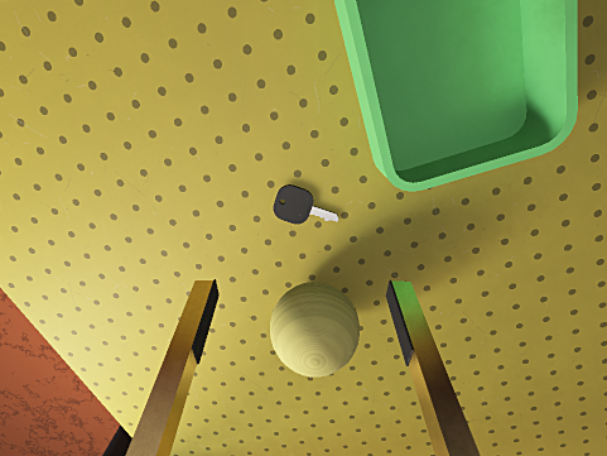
In the depth comparison of the key at [298, 206] and the point at [496, 152], the closer one is the point at [496, 152].
Judging by eye, the ball at [314, 329] is eight inches from the camera.
The picture puts the tray at [461, 73] at a depth of seven inches.
Out of the point at [587, 187] and the point at [327, 32], closest to the camera is the point at [327, 32].
Judging by eye, the point at [92, 406] is fifty-seven inches from the camera.
In this image, the depth of the point at [307, 327] is roughly eight inches.
Judging by eye, the point at [482, 387] is twelve inches from the camera.
